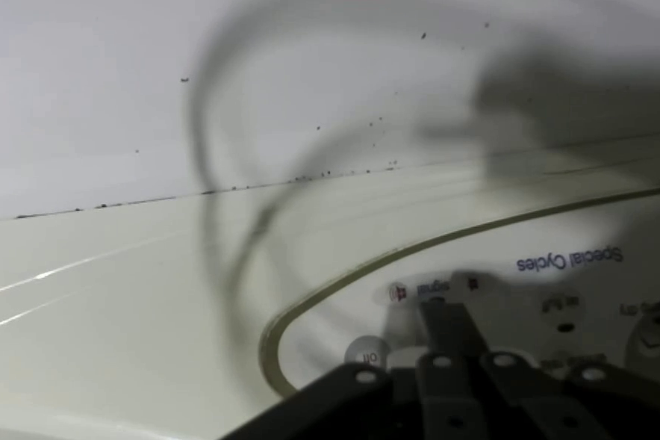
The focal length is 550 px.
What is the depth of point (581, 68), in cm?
20.7
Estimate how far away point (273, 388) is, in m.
0.20
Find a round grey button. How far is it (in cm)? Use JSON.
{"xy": [368, 349], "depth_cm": 20.6}
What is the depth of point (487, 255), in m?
0.22
